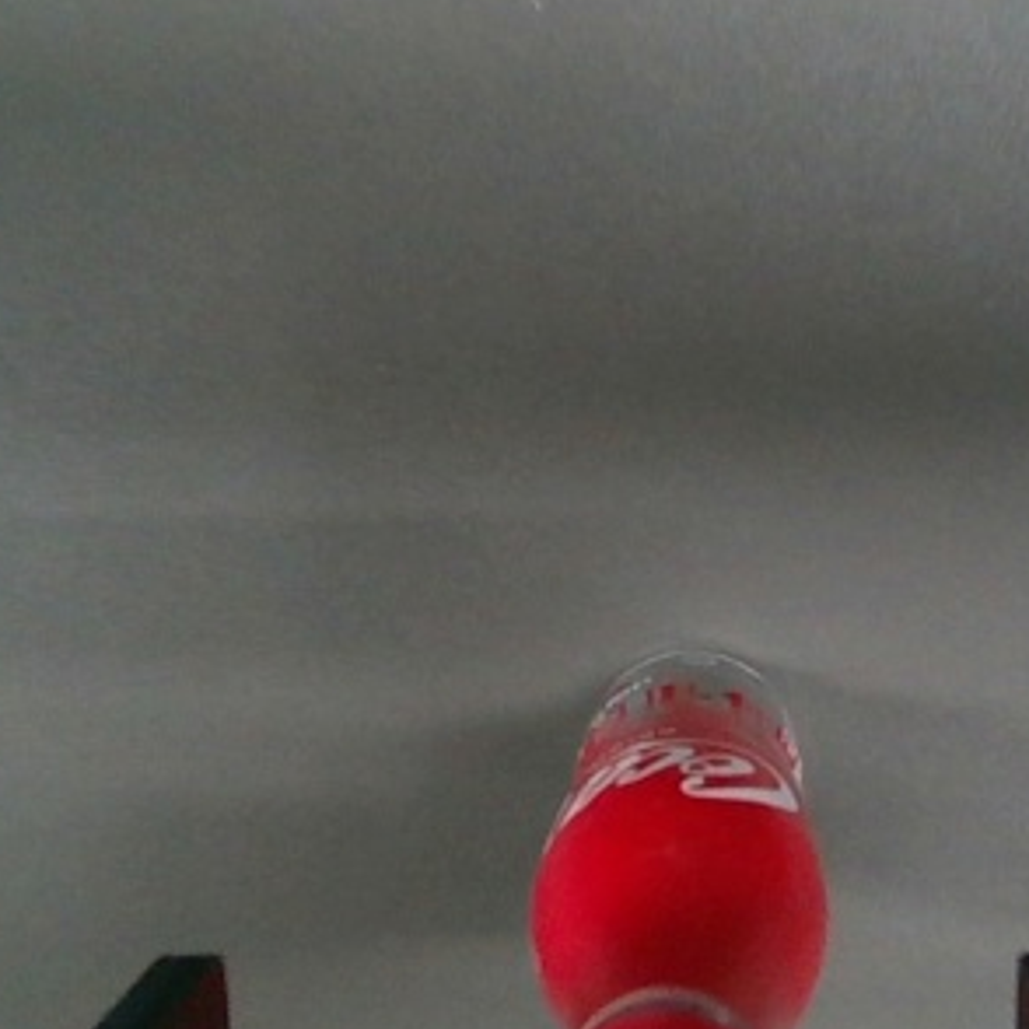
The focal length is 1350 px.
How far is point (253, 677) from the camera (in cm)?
33.0
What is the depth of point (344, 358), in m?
0.323
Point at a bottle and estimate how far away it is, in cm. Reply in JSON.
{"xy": [680, 883], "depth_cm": 19.3}
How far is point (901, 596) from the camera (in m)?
0.328
